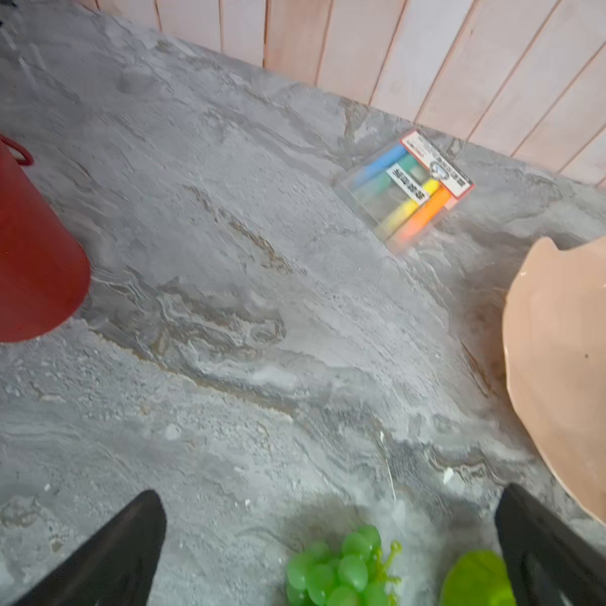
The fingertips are 17.0 cm off the table.
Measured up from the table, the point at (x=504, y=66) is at 7.0 cm.
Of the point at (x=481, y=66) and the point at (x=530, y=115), the point at (x=530, y=115) is lower.
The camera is 27.4 cm above the table.
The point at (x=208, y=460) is 0.0 cm above the table.
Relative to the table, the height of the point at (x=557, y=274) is 3.9 cm.
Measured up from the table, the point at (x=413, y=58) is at 4.7 cm.
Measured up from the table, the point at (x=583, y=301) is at 2.3 cm.
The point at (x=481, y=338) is 0.0 cm above the table.
